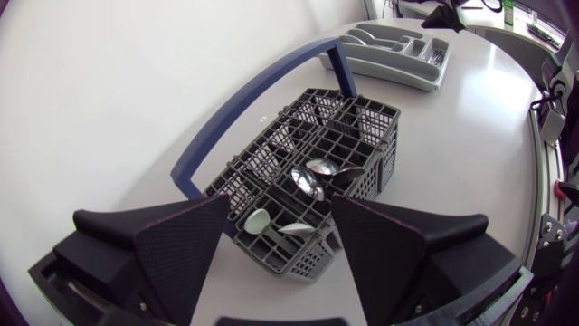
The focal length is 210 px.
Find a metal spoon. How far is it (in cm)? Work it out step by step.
Pixel: (302, 176)
Edge pixels: (295, 167), (321, 200)
Apparent size = √((321 - 295)² + (200 - 167)²) = 42 px
Physical size ≈ 3.5 cm
Depth = focal length · physical size / apparent size = 210 · 3.5 / 42 = 17.5 cm
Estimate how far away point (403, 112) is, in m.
0.354
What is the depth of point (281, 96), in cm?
55.7
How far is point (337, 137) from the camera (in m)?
0.220
